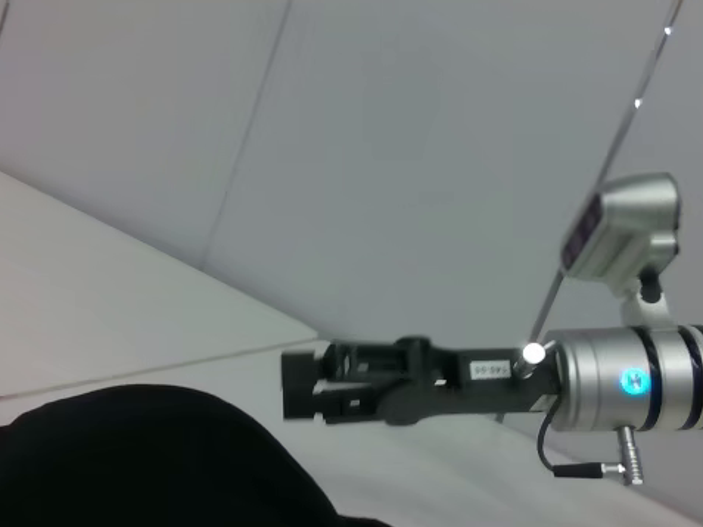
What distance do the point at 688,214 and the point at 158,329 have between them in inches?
18.54

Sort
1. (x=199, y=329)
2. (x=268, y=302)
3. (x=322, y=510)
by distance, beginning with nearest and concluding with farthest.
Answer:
(x=322, y=510)
(x=199, y=329)
(x=268, y=302)

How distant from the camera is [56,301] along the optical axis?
2.394 ft

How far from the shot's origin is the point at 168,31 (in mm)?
1004

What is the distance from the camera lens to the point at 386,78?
0.907 meters

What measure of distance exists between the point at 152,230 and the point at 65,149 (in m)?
0.156

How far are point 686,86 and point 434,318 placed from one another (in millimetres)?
312

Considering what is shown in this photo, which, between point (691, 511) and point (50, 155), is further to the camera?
point (50, 155)

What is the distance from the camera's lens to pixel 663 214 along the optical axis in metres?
0.526

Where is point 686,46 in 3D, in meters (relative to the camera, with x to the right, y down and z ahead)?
(0.289, -0.188, 0.798)

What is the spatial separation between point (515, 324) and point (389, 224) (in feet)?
0.525

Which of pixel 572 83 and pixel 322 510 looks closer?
pixel 322 510

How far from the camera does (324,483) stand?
23.16 inches

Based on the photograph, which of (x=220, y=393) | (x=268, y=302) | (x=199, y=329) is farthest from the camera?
(x=268, y=302)

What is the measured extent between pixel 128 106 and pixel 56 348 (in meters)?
0.466

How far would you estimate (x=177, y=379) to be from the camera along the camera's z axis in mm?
670

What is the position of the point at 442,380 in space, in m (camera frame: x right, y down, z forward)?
(0.052, 0.067, 0.514)

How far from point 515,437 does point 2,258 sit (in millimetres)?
494

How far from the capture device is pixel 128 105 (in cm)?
103.0

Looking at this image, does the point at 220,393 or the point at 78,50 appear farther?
the point at 78,50

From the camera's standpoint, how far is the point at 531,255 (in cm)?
85.9

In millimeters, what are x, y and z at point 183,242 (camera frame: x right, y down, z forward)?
(-191, -24, 1011)

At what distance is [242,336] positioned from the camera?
83.0cm
